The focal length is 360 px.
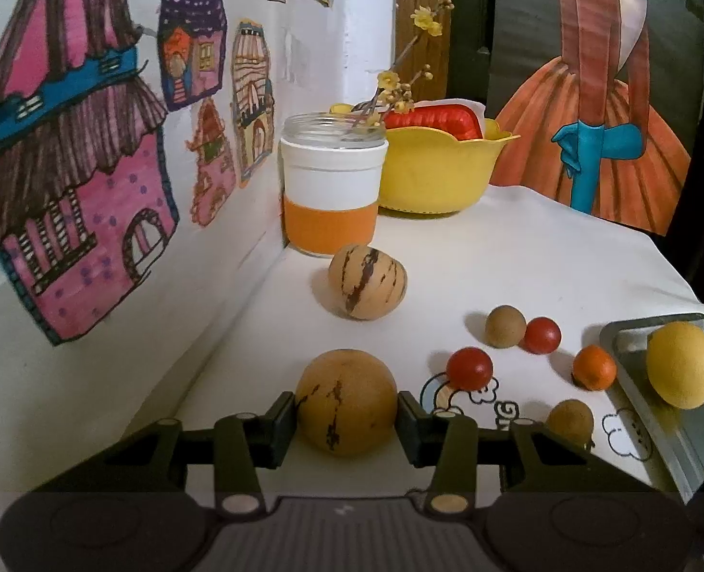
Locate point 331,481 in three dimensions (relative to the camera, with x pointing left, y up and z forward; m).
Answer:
(0.008, -0.083, 0.136)

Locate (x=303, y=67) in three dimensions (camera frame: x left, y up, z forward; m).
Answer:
(0.043, 0.203, 0.283)

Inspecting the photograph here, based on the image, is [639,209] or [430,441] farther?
[639,209]

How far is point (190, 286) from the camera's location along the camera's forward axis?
146 mm

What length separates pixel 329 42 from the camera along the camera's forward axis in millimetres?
350

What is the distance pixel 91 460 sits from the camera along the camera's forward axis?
0.06m

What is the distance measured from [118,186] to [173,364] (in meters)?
0.08

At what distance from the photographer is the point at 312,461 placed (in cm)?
14.4

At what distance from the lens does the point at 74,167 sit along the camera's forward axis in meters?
0.08

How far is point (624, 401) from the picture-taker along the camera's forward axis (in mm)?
170

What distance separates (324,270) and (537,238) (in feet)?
0.80

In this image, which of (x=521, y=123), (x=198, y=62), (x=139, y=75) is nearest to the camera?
(x=139, y=75)

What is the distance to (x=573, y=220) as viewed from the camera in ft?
1.37

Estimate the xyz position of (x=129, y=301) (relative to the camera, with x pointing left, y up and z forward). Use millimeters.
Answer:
(81, -4, 112)

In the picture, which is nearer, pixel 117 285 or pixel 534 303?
pixel 117 285

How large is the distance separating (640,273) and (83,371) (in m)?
0.49

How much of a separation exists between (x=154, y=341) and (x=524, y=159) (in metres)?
0.77

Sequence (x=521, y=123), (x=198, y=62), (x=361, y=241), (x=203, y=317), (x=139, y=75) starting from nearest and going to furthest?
(x=139, y=75) → (x=198, y=62) → (x=203, y=317) → (x=361, y=241) → (x=521, y=123)

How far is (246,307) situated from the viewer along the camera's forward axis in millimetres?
229

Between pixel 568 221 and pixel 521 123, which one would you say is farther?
pixel 521 123

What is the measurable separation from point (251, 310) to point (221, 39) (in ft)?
0.55

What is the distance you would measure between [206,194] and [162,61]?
66 millimetres

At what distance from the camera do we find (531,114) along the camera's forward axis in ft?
2.01
